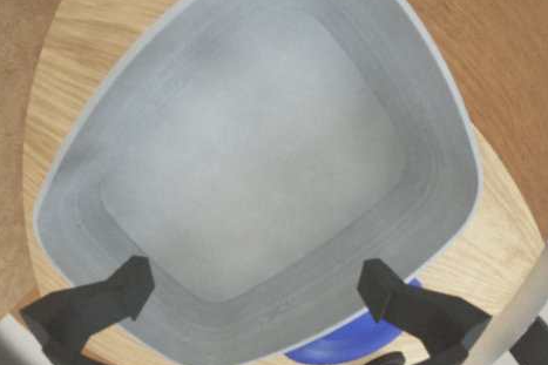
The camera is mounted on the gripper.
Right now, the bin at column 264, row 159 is 9 cm from the gripper tips.
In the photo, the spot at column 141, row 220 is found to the left of the gripper.
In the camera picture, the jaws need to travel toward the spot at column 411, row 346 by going down.
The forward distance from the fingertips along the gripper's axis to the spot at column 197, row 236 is 9 cm.
